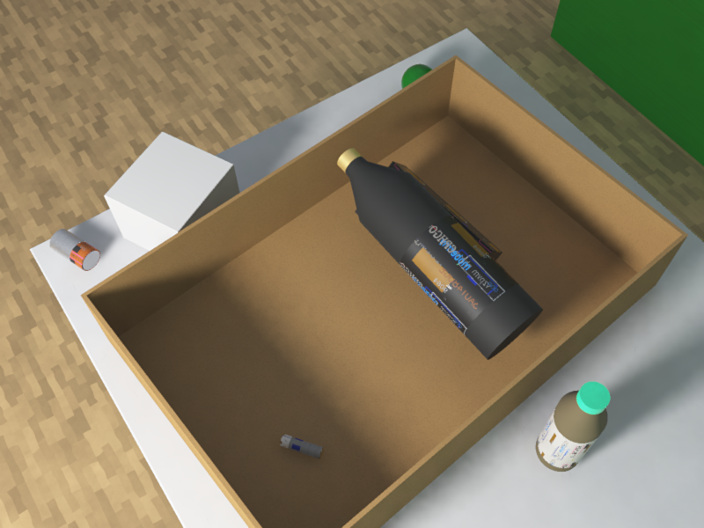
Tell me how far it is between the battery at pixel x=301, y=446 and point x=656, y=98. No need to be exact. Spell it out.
one hundred forty-six centimetres
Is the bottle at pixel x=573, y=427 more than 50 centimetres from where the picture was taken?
yes
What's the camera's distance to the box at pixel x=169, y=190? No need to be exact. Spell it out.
one hundred centimetres
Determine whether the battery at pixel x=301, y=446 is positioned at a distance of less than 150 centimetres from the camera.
yes
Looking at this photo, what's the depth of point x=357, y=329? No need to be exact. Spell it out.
one hundred centimetres
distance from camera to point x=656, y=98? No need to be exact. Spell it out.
one hundred ninety-four centimetres
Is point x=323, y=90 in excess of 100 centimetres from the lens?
yes
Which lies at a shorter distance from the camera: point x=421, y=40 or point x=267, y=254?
point x=267, y=254
